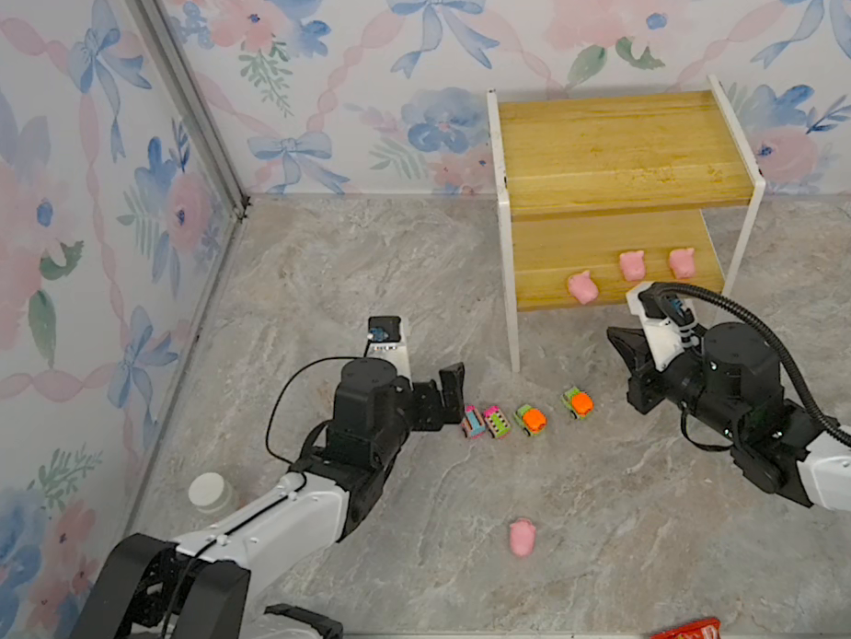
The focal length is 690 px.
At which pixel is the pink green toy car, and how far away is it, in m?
(499, 425), 0.922 m
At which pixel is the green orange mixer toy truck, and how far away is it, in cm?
(533, 420), 93.0 cm
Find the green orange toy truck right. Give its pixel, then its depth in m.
(580, 403), 0.948 m
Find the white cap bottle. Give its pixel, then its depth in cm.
(207, 492), 81.7 cm
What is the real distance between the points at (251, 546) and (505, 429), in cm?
45.2
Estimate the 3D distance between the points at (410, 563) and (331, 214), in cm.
61.8
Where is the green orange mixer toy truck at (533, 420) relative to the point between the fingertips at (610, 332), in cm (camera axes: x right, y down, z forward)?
-9.3, 12.7, 9.6
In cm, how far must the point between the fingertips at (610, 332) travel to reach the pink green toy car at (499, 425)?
21.1
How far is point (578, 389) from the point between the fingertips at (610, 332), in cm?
17.1
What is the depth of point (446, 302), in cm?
108.7
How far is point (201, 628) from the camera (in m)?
0.429
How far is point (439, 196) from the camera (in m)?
1.248
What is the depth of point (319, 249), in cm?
115.7
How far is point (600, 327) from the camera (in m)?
1.057
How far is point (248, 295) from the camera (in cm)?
109.6
